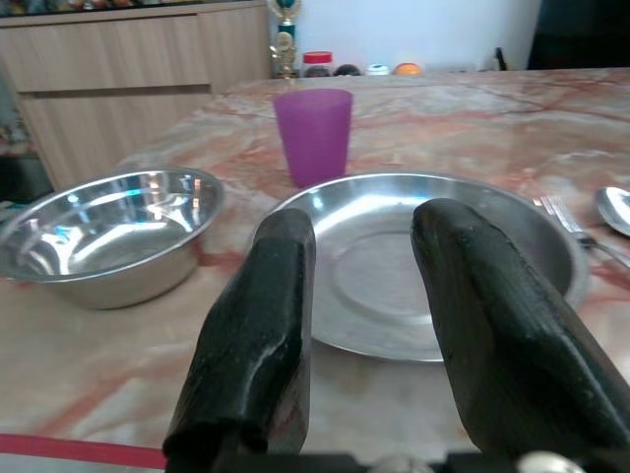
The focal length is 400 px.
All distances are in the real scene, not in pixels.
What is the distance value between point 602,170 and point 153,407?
1.410 ft

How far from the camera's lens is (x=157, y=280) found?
0.784 feet

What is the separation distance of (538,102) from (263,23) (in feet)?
3.183

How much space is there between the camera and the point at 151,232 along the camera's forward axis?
30.7 cm

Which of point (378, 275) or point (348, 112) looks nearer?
point (378, 275)

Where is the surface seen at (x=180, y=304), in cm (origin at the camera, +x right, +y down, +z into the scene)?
(-8.5, 4.5, 25.3)

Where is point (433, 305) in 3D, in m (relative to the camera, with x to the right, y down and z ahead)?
(0.028, 0.017, 0.094)

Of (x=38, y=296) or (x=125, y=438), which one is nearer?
(x=125, y=438)

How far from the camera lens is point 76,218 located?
0.293m

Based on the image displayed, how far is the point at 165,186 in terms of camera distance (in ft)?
1.017

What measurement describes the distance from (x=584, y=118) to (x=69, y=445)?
0.639m

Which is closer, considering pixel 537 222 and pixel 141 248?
pixel 537 222

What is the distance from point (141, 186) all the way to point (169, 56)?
73.4 cm

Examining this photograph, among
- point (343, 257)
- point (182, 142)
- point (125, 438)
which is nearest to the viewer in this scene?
point (125, 438)

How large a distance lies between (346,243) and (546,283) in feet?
0.744

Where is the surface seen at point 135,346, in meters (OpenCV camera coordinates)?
(-0.102, 0.064, 0.226)

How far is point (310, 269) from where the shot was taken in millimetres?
81

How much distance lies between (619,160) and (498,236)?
44.0cm

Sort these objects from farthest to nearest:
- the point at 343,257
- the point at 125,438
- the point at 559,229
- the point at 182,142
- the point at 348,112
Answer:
the point at 182,142, the point at 348,112, the point at 343,257, the point at 559,229, the point at 125,438

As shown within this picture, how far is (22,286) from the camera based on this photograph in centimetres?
27.7

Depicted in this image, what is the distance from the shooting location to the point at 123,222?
30.7 centimetres

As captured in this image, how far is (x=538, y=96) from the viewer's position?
0.645m

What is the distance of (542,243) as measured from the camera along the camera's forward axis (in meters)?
0.242
